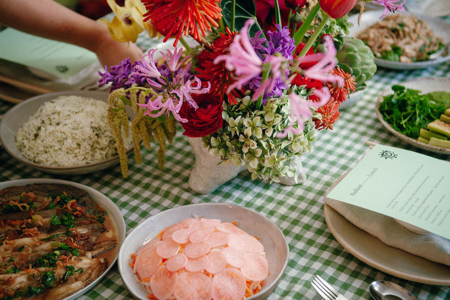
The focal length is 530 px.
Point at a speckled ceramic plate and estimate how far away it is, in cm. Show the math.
Pixel: (222, 215)
Edges: (122, 243), (284, 238)
Size in the image = √((284 - 122)² + (243 - 238)²) = 162 px
Physical size ≈ 25.5 cm
Depth = focal length × physical size / size in the image = 530 × 25.5 / 162 = 83.4 cm
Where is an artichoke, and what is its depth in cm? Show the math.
Pixel: (356, 61)
Edges: (346, 36), (365, 88)
Size in the image = √((365 - 346)² + (88 - 36)²) = 55 px
Physical size ≈ 9.3 cm
Depth = focal length × physical size / size in the image = 530 × 9.3 / 55 = 89.6 cm
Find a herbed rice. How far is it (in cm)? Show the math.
Pixel: (68, 133)
Edges: (16, 138), (130, 133)
Size in the image = √((130 - 16)² + (138 - 133)²) = 114 px
Physical size ≈ 21.0 cm
Depth = focal length × physical size / size in the image = 530 × 21.0 / 114 = 97.6 cm
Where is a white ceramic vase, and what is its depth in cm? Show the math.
Pixel: (222, 170)
Edges: (193, 168), (305, 177)
Size in the image = √((305 - 193)² + (177 - 168)²) = 112 px
Physical size ≈ 19.8 cm
Depth = focal length × physical size / size in the image = 530 × 19.8 / 112 = 93.7 cm
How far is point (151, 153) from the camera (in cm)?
107.3
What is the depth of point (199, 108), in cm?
77.0
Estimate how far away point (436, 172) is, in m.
0.863
